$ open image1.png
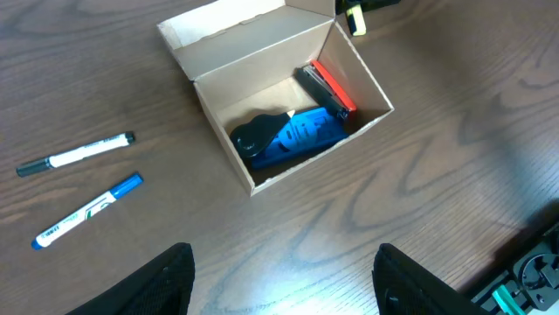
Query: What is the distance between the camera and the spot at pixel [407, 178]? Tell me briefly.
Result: 42.4 centimeters, roughly.
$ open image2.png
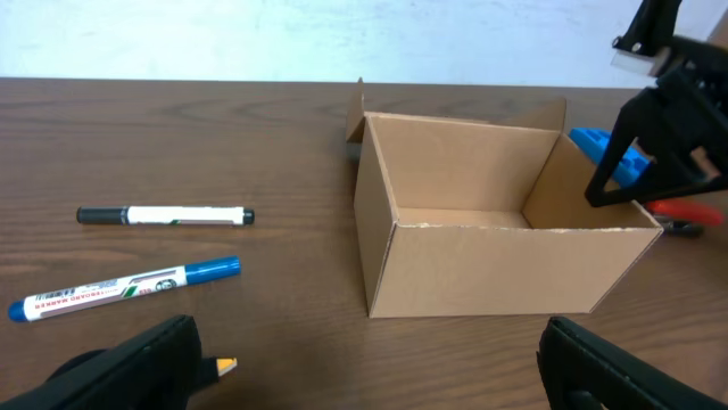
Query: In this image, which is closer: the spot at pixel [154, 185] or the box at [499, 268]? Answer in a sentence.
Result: I'd say the box at [499, 268].
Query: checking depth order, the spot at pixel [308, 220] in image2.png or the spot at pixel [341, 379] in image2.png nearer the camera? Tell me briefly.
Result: Looks like the spot at pixel [341, 379] in image2.png.
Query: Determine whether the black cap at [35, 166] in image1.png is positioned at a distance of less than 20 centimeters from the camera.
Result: no
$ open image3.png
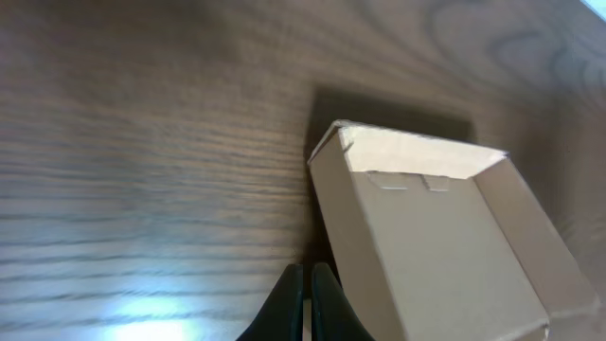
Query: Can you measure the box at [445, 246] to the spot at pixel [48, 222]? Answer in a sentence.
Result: It comes to 24.4 centimeters.
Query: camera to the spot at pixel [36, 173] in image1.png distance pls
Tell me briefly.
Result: Roughly 35.9 centimeters from the viewpoint.
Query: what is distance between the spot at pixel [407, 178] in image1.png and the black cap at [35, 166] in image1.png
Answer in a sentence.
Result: The distance is about 50.0 centimeters.
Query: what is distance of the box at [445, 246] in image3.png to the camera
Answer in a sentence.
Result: The camera is 22.8 centimeters from the box at [445, 246] in image3.png.
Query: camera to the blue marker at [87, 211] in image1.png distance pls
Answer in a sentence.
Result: Its depth is about 34.4 centimeters.
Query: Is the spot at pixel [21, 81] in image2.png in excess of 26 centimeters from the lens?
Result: yes
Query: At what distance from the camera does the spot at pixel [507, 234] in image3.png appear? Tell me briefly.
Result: 27.6 centimeters or so.
